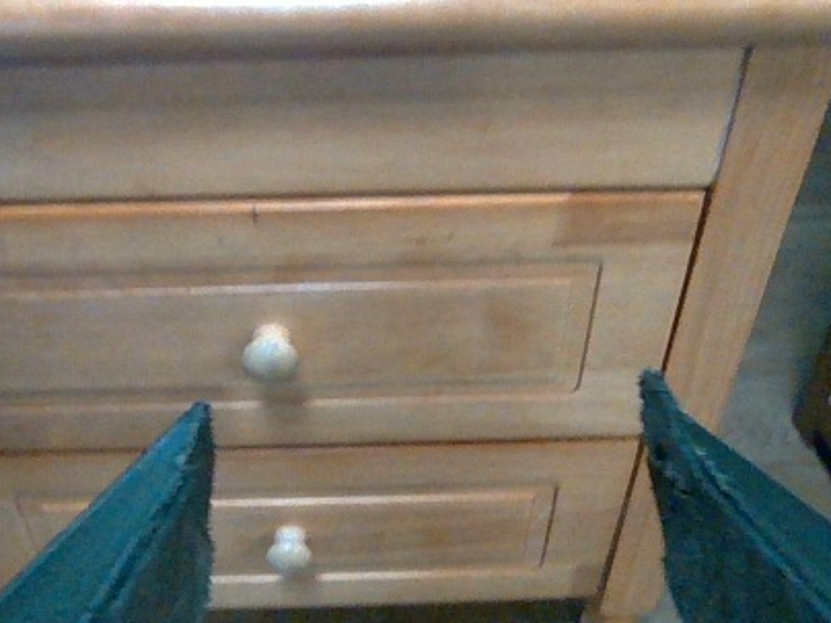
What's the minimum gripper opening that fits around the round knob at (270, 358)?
2.4 cm
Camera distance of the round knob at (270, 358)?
36.3 cm
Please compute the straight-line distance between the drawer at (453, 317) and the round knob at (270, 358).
8.4 cm
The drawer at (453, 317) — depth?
36.9 cm
